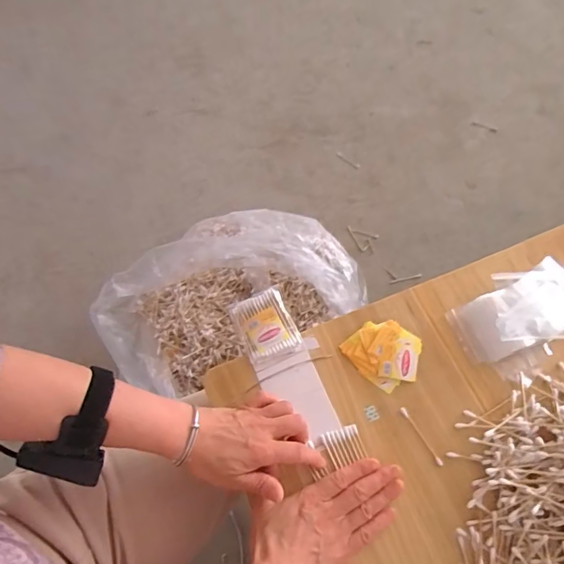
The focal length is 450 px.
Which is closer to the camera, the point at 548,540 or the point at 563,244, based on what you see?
the point at 548,540

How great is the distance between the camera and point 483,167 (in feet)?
3.711

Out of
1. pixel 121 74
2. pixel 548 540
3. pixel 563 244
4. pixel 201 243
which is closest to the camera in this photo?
pixel 548 540

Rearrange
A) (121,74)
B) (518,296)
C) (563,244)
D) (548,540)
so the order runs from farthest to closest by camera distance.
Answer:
1. (121,74)
2. (563,244)
3. (518,296)
4. (548,540)

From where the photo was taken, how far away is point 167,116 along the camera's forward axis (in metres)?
1.282

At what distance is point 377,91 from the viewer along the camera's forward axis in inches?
49.83

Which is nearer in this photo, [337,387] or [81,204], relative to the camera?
[337,387]

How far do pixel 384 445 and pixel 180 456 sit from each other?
0.645 ft

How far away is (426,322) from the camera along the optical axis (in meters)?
0.493

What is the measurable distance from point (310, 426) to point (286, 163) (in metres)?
0.844

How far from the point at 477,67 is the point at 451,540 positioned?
1212 mm

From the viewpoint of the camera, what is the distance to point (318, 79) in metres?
1.272

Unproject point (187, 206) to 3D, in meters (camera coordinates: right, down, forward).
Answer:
(-0.234, -0.179, 1.170)

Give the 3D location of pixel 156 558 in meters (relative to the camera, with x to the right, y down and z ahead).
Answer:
(-0.126, 0.277, 0.420)

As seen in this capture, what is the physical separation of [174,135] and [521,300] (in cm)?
102.4

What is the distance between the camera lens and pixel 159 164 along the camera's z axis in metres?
1.212

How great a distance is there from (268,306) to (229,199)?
2.350 ft

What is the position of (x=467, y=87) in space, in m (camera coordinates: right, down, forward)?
(0.481, -0.491, 1.233)

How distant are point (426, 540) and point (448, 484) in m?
0.056

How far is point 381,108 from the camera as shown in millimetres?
1241

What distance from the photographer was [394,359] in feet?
1.505

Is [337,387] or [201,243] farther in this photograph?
[201,243]

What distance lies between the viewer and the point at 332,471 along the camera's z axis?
0.419 m
